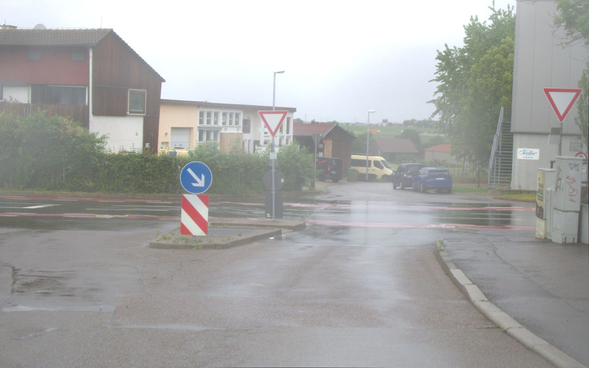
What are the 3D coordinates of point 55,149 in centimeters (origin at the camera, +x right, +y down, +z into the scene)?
(-1086, -142, 4816)

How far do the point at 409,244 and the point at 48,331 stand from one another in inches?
500

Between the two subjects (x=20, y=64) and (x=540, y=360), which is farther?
(x=20, y=64)

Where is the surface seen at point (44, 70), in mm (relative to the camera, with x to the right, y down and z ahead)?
(-13843, -6043, 58511)

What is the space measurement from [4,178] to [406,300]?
39.4 m

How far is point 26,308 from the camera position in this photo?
11.1 m

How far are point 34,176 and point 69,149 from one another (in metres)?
2.09

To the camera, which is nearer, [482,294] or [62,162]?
[482,294]

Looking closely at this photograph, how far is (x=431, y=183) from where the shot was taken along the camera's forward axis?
61388mm

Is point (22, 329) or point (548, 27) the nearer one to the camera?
point (22, 329)

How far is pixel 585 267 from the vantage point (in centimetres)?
1476

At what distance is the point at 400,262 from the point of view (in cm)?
1687

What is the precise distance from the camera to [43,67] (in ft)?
192

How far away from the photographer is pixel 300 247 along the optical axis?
19.3m

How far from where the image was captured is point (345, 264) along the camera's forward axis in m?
15.9

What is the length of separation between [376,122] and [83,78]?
106 feet

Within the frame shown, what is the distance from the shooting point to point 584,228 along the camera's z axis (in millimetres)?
18874

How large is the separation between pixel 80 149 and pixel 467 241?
31315mm

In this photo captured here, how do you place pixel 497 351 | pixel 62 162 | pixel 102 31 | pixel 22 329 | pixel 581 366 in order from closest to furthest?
pixel 581 366 → pixel 497 351 → pixel 22 329 → pixel 62 162 → pixel 102 31

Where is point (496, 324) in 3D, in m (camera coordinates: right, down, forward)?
(2.04, 1.43, 10.49)

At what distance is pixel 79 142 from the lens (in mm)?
47925

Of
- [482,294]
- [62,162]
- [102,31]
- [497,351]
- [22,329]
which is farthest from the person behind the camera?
[102,31]

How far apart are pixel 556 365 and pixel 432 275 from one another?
656 cm
